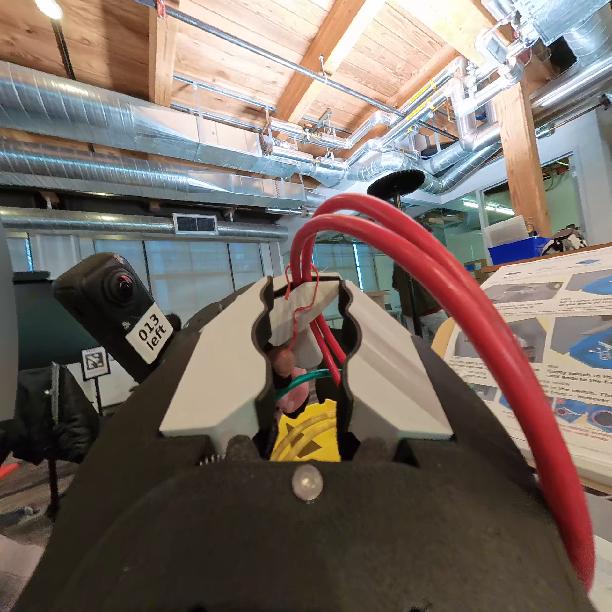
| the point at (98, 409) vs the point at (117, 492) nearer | the point at (117, 492) |
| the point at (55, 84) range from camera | 6.2 feet |
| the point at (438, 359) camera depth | 0.3 feet |
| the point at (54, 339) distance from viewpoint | 9.3 feet |
